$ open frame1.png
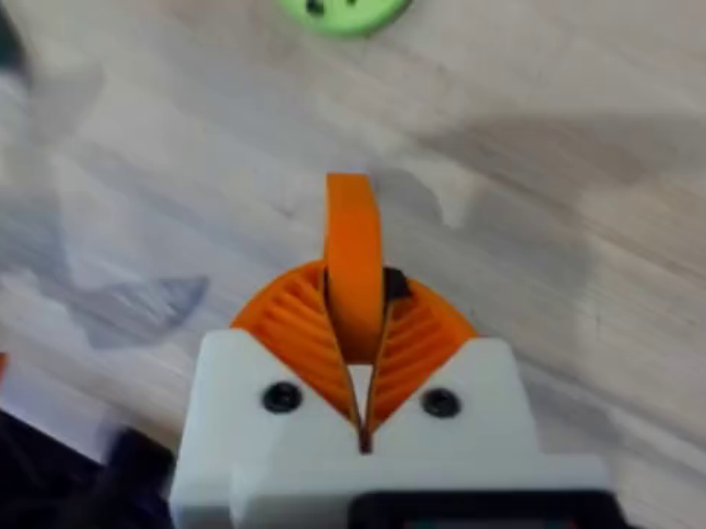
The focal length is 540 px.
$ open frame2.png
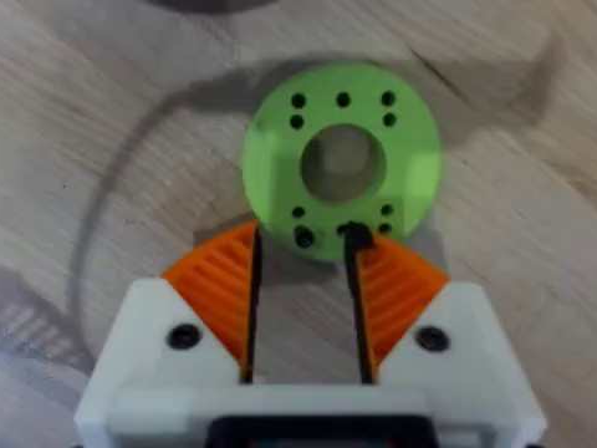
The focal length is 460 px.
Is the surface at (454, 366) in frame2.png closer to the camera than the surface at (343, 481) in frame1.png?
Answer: No.
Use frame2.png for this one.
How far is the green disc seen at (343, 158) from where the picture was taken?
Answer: Approx. 213 mm.
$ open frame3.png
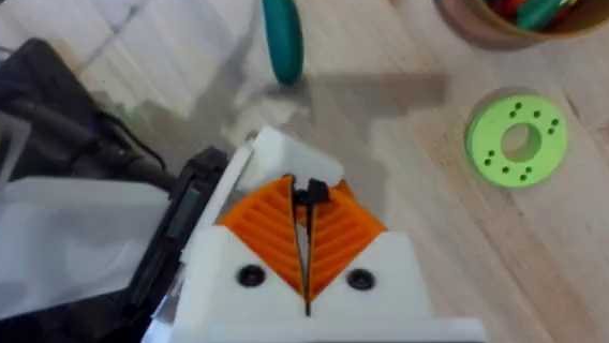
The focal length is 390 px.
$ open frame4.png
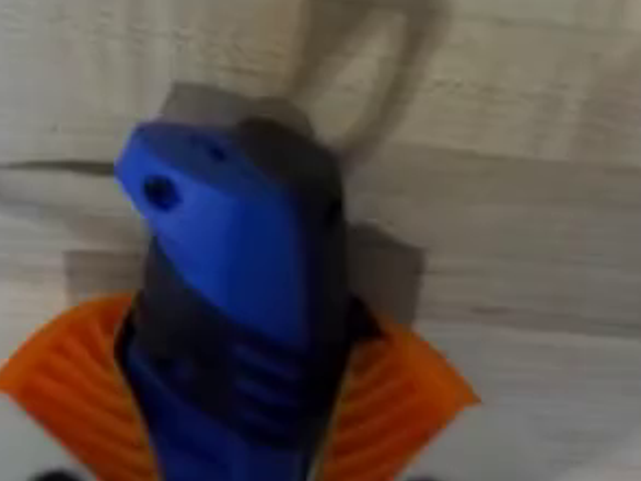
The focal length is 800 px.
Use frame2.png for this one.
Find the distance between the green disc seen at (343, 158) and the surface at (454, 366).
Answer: Approx. 112 mm.
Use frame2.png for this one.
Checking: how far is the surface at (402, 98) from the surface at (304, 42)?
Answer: Approx. 51 mm.
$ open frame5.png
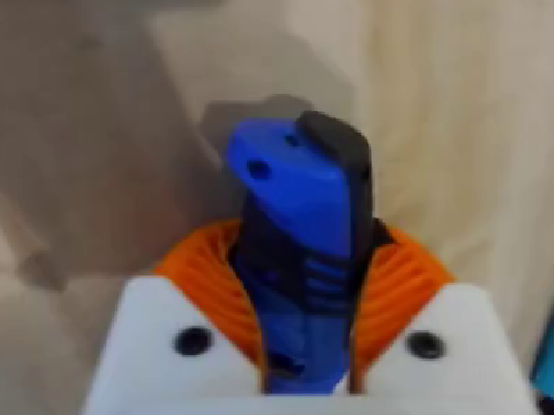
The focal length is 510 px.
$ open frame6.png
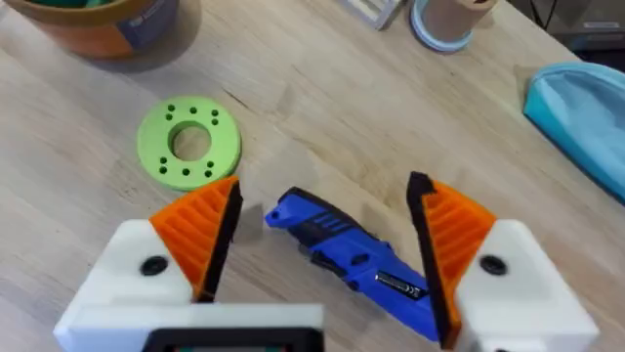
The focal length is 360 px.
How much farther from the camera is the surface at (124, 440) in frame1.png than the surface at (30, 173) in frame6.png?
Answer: 87 mm.
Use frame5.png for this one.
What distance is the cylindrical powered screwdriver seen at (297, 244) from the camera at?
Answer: Approx. 163 mm.
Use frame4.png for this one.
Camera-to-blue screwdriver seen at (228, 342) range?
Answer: Approx. 171 mm.
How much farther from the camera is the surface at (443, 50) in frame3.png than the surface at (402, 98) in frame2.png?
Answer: 181 mm.
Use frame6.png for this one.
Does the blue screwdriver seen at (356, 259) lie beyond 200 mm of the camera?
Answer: Yes.
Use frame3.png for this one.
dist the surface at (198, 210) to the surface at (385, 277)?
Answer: Approx. 111 mm.
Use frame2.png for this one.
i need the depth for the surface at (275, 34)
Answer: Approx. 202 mm.
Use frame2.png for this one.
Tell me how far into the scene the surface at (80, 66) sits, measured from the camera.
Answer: Approx. 202 mm.
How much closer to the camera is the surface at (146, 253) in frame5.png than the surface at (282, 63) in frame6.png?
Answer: 191 mm.
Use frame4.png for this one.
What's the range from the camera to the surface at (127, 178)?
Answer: Approx. 166 mm.
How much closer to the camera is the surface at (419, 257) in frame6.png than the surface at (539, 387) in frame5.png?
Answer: 85 mm.
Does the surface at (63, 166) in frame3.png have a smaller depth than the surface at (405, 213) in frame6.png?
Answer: Yes.
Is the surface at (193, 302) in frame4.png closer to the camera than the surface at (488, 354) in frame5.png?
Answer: No.
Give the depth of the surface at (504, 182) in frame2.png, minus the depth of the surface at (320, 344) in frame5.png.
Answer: 47 mm.
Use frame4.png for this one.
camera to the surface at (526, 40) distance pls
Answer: Approx. 170 mm.
